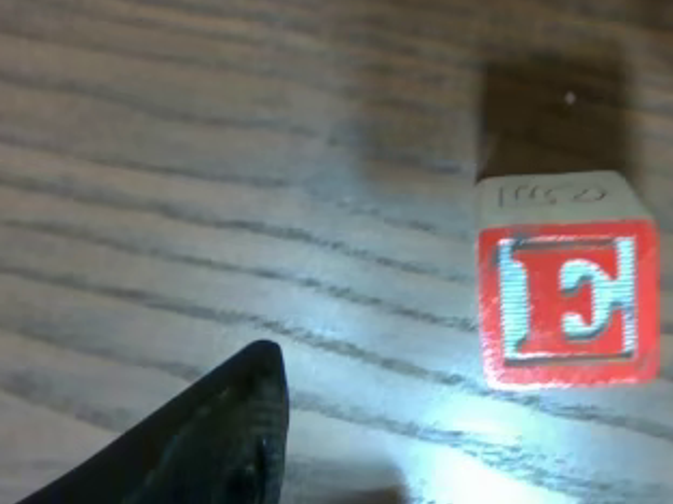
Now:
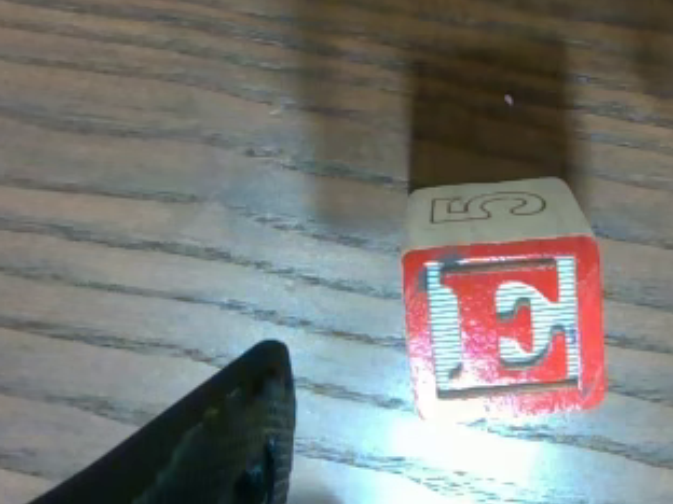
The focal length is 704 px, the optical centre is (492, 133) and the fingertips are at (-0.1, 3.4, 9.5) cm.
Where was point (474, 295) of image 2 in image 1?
[541, 271]
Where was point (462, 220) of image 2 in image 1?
[529, 205]
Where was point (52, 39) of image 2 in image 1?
[163, 36]
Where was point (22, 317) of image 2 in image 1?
[123, 287]
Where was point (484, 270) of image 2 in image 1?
[551, 248]
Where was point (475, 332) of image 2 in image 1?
[541, 306]
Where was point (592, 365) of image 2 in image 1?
[647, 340]
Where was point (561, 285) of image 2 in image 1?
[622, 264]
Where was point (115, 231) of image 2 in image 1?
[208, 210]
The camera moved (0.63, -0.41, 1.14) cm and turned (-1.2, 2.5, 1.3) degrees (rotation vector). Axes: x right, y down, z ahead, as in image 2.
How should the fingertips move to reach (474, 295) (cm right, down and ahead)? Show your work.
In image 1: (541, 271)
Lens distortion: small
Corrected for the turn = (541, 271) rotated by (1.2, -2.5, -1.3) degrees = (513, 255)
Disparity in y = 255 - 295 = -40 px
Pixels from centre = 255 - 133 = 122 px
Depth = (focal length × move down - pixels from centre × move ahead) / disparity = (704 × (-0.41) - 122 × 1.14) / (-40) = (-288.64 - 139.08) / (-40) = -427.72 / (-40) = 10.7 cm
Right of the camera = (x - centre x) × depth / focal length = (474 - 492) × 10.7 / 704 = -0.3 cm
Down from the camera = (y - centre y) × depth / focal length = (295 - 133) × 10.7 / 704 = 2.5 cm
Offset = (right, down, depth) - fingertips = (-0.3, 2.5, 10.7) - (-0.1, 3.4, 9.5) = (-0.2, -0.9, 1.2) cm
Between the fingers? maybe
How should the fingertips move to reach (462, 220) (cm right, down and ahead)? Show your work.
In image 1: (529, 205)
Lens distortion: small
Corrected for the turn = (529, 205) rotated by (1.2, -2.5, -1.3) degrees = (500, 190)
Disparity in x = 500 - 462 = 38 px
Pixels from centre = 500 - 492 = 8 px
Depth = (focal length × move right - pixels from centre × move ahead) / disparity = (704 × 0.63 - 8 × 1.14) / 38 = (443.52 - 9.12) / 38 = 434.4 / 38 = 11.4 cm
Right of the camera = (x - centre x) × depth / focal length = (462 - 492) × 11.4 / 704 = -0.5 cm
Down from the camera = (y - centre y) × depth / focal length = (220 - 133) × 11.4 / 704 = 1.4 cm
Offset = (right, down, depth) - fingertips = (-0.5, 1.4, 11.4) - (-0.1, 3.4, 9.5) = (-0.4, -2.0, 1.9) cm
Between the fingers? no
